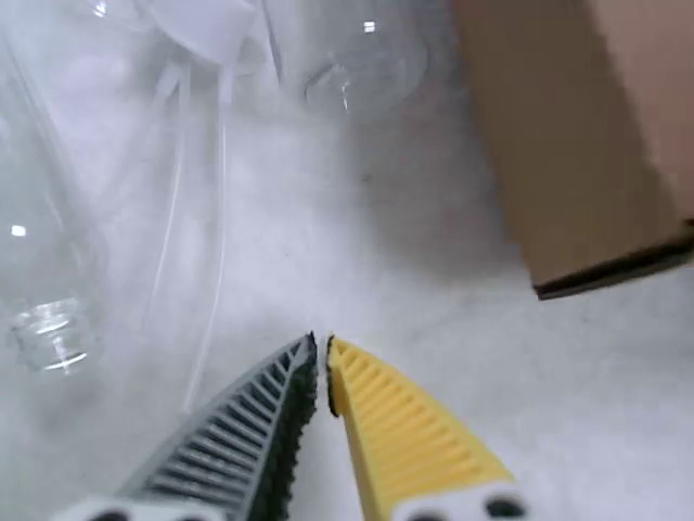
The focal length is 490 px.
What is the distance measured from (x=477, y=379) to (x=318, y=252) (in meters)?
0.059

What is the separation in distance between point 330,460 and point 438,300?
0.183 feet

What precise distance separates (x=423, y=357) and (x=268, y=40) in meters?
0.108

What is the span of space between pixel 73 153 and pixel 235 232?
0.186 feet

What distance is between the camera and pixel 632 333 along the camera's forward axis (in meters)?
0.139

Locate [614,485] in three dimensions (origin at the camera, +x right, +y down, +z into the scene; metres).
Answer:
(0.076, 0.063, 0.137)

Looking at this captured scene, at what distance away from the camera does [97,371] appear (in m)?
0.149

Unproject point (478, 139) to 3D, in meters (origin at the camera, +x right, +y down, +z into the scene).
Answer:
(0.041, -0.036, 0.148)

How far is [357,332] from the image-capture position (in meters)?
0.145

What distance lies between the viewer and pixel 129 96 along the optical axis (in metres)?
0.155

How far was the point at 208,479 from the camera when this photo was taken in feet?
0.271

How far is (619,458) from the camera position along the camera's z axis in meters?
0.137

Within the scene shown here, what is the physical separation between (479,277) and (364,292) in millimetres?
34

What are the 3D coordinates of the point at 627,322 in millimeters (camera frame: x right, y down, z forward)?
(81, 18, 139)

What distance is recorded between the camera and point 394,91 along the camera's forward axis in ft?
0.494

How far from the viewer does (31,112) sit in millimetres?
154

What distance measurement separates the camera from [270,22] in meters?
0.153
